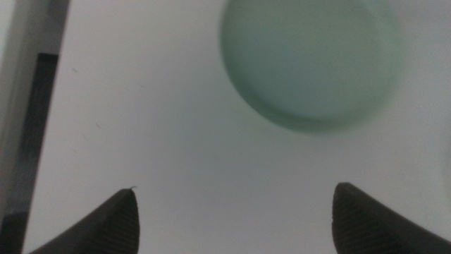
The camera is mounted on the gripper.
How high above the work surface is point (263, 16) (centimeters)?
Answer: Its height is 0.0 centimetres.
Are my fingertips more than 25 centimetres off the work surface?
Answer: No
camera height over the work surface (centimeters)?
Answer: It's 31.9 centimetres up.
